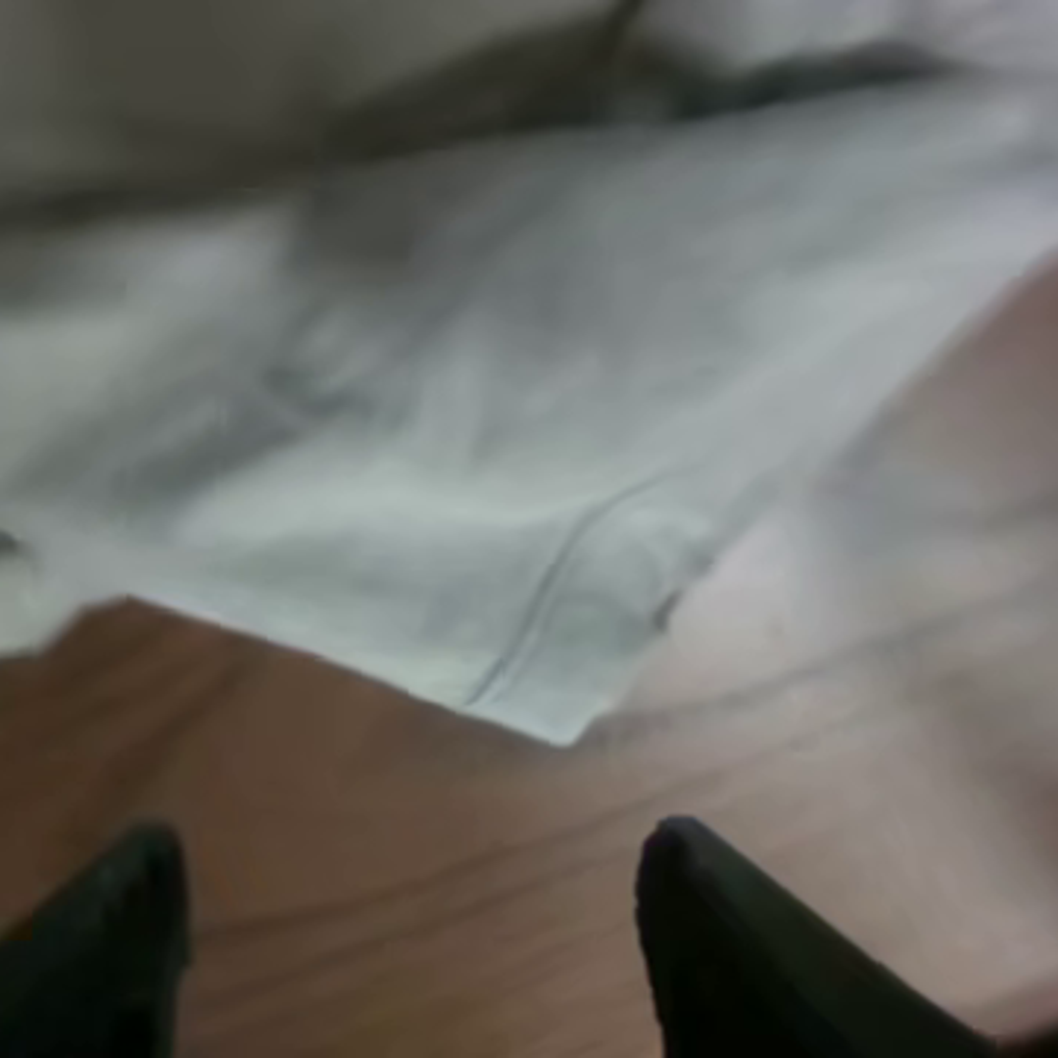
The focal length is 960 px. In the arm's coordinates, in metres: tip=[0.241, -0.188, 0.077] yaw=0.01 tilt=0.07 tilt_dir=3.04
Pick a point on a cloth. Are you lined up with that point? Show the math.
Cloth: pixel (380, 409)
Where the gripper would land: (442, 516)
Gap right in the image ≈ -0.011 m
Gap up in the image ≈ 0.020 m
Image right, in the arm's axes = (cos(yaw), sin(yaw)) = (cos(0.01), sin(0.01)) = (1.000, 0.010)
Image up, in the arm's axes = (-sin(yaw), cos(yaw)) = (-0.010, 1.000)
Move = gap right × image right + gap up × image up = -0.011 × (1.000, 0.010) + 0.020 × (-0.010, 1.000) = (-0.011, 0.020) m
Target = tip + move = (0.241, -0.188) + (-0.011, 0.020) = (0.230, -0.168) m
Length of the move = √((-0.011)² + 0.020²) = 0.023 m
Lined up (within 0.02 m)? 0.023 ≥ 0.02, so no
